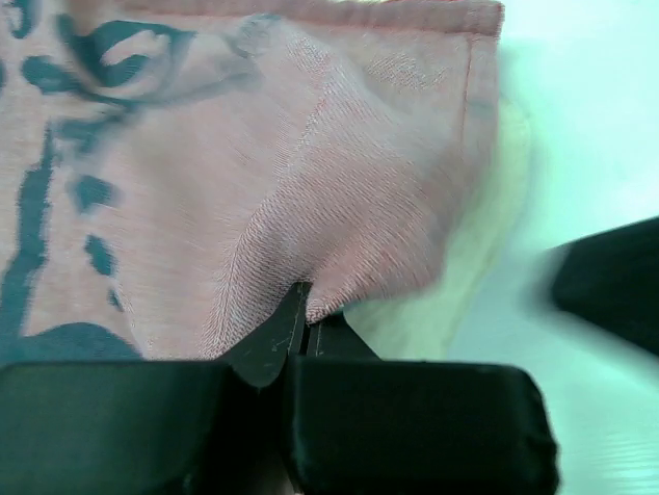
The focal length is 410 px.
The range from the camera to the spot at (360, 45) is 26 cm.
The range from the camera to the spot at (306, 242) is 15 cm.
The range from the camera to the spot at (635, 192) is 28 cm.
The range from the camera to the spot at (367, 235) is 15 cm.
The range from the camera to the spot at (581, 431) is 26 cm.
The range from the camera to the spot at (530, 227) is 29 cm.
